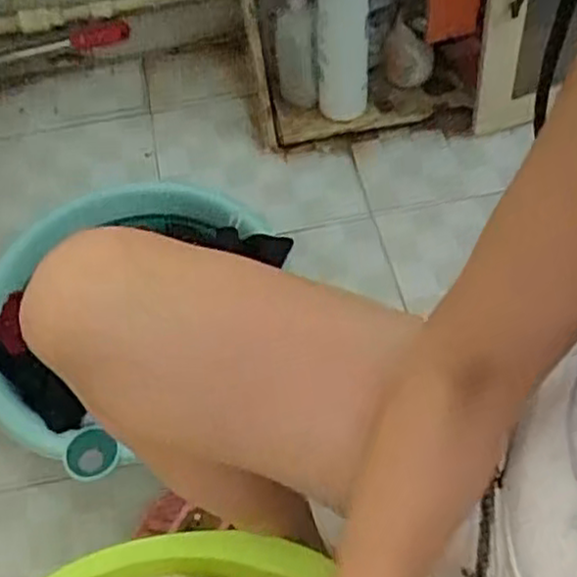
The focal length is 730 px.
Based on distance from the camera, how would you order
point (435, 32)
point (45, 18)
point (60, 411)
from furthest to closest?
point (45, 18) → point (435, 32) → point (60, 411)

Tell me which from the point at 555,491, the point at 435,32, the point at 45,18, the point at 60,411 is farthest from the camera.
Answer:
the point at 45,18

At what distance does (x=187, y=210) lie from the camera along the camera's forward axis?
0.93 m

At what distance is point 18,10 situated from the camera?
1.01 meters

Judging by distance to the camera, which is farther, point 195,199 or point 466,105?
point 466,105

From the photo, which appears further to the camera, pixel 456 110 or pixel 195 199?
pixel 456 110

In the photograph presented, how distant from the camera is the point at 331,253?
100.7cm

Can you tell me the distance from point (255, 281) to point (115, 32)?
30.53 inches

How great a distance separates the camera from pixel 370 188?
1.01 m

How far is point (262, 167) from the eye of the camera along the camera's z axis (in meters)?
1.19

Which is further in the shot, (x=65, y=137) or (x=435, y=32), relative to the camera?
(x=65, y=137)

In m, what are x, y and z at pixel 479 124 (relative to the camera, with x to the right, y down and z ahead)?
(0.266, -0.228, 1.015)

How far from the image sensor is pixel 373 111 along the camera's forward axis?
1.05 metres

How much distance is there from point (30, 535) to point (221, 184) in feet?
2.00

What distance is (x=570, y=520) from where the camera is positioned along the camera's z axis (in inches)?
15.60

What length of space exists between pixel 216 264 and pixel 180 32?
2.703 ft

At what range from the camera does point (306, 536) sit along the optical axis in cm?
61.9

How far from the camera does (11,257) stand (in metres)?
0.87

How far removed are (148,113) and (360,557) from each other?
0.84 meters

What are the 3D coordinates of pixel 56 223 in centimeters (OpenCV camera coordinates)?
(-27.7, -7.7, 87.0)

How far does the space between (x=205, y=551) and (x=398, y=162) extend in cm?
61.9

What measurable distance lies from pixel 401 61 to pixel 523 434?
0.72 m

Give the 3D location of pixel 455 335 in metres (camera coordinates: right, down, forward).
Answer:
(0.094, 0.027, 0.411)
